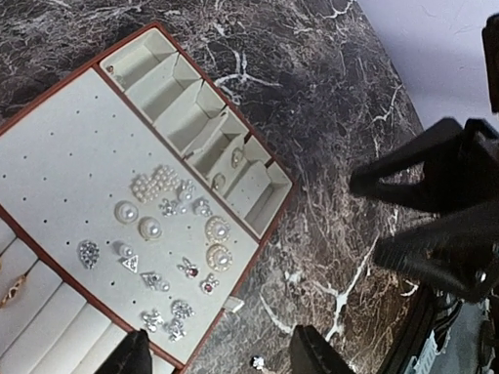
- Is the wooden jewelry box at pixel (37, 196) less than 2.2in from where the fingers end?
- No.
